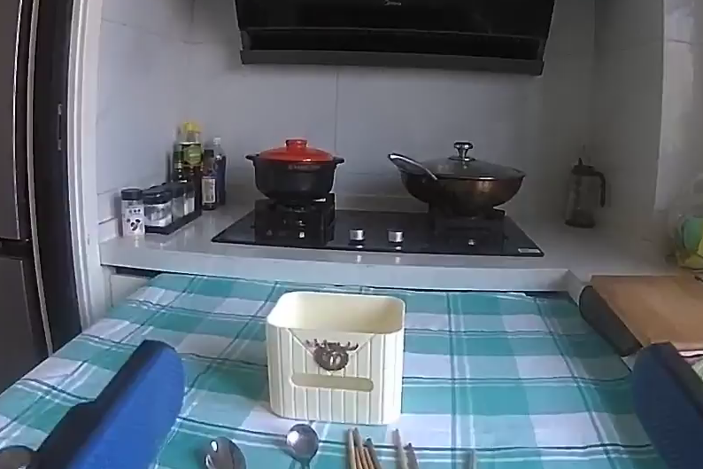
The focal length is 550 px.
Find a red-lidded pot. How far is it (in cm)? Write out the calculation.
Pixel: (294, 171)
Opposite edges: (256, 184), (339, 157)
Apparent size = √((339 - 256)² + (184 - 157)²) = 87 px
Physical size ≈ 22.0 cm
Distance from the camera = focal length × physical size / apparent size = 550 × 22.0 / 87 = 139.1 cm
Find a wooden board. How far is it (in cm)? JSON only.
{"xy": [668, 307], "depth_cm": 78.4}
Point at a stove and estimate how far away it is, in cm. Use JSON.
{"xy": [314, 223], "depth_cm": 132.0}
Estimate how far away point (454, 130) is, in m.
1.62
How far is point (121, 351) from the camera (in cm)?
71.0
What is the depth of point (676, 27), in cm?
109.8
